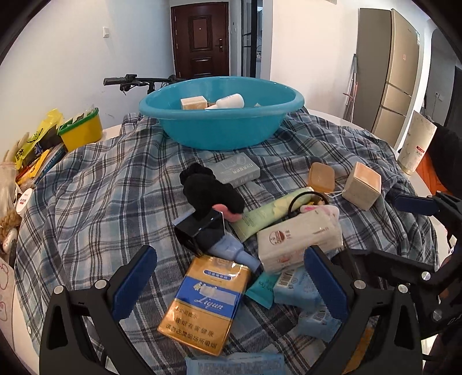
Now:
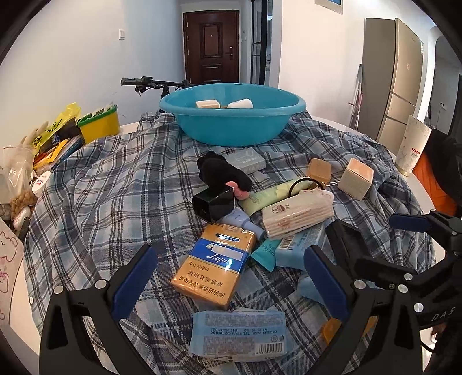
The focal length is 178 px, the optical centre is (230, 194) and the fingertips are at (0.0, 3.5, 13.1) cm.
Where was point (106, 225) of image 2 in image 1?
[85, 257]
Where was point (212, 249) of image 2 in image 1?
[201, 291]
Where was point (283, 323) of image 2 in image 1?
[282, 365]
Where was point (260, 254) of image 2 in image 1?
[255, 291]
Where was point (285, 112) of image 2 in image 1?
[280, 110]
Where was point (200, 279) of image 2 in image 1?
[189, 327]
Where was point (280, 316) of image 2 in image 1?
[278, 360]
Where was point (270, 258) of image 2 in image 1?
[267, 294]
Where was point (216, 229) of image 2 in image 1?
[205, 264]
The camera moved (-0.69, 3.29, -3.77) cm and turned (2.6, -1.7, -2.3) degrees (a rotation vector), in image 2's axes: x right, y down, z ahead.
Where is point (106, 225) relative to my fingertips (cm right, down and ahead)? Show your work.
Same point in image 1: (85, 257)
Lens distortion: too large to triangulate
Estimated depth ≈ 18.4 cm
Right of the camera ≈ -15.9 cm
Down from the camera ≈ 4.0 cm
From the fingertips = (right, down, depth) - fingertips = (-15.9, 4.0, 18.4) - (0.0, 3.5, 13.1) = (-15.9, 0.5, 5.3) cm
If I closed now, would that point be between the fingertips? no
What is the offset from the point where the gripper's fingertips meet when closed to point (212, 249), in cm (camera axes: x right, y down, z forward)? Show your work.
Same point in image 1: (201, 291)
Lens distortion: too large to triangulate
Estimated depth ≈ 16.7 cm
Right of the camera ≈ -1.7 cm
Down from the camera ≈ 5.4 cm
From the fingertips = (right, down, depth) - fingertips = (-1.7, 5.4, 16.7) - (0.0, 3.5, 13.1) = (-1.7, 1.9, 3.6) cm
If I closed now, would that point be between the fingertips? no
